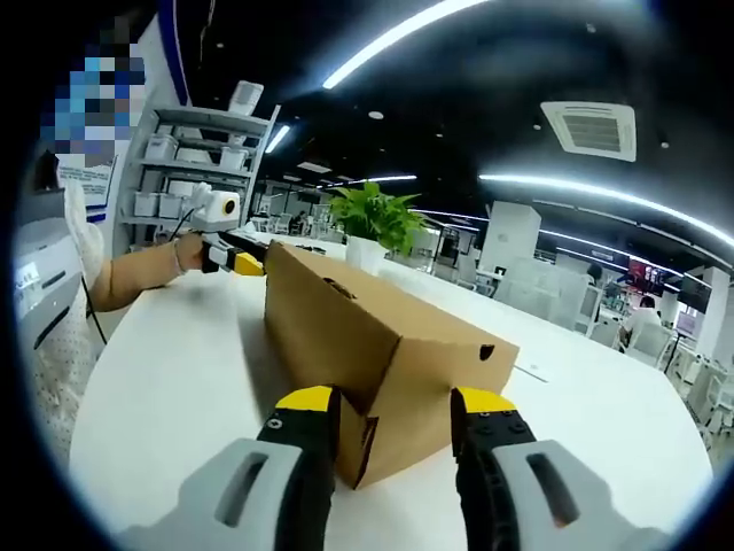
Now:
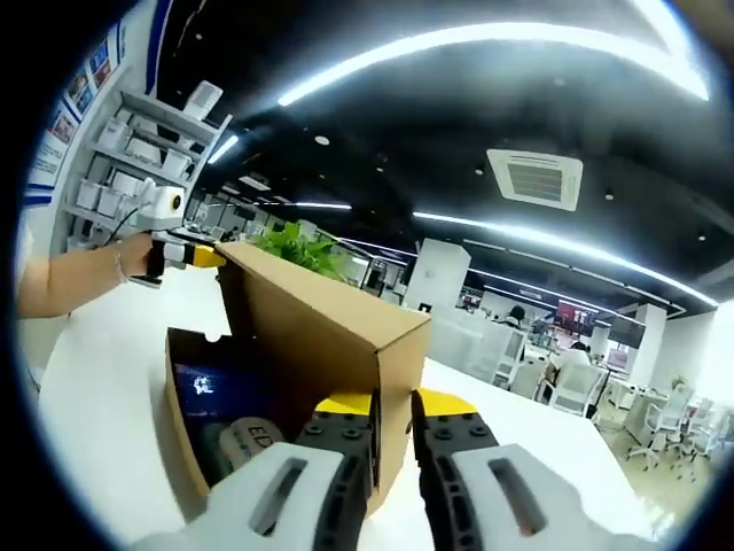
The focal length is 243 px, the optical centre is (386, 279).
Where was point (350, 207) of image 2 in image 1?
[415, 177]
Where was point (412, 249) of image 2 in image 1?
[483, 214]
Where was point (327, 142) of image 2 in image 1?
[381, 116]
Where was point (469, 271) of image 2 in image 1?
[541, 232]
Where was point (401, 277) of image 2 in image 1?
[475, 242]
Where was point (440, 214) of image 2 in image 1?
[507, 174]
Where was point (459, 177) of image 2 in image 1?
[519, 134]
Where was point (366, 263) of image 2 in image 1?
[437, 232]
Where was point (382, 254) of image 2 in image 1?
[453, 221]
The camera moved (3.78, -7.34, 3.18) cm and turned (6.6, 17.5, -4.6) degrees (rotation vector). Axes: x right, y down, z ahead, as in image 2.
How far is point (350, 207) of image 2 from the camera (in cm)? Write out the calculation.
Match in image 1: (415, 177)
Lens distortion: too large to triangulate
Depth ~ 508.4 cm
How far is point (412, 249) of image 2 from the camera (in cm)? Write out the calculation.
Match in image 1: (483, 214)
Lens distortion: too large to triangulate
Depth ~ 544.3 cm
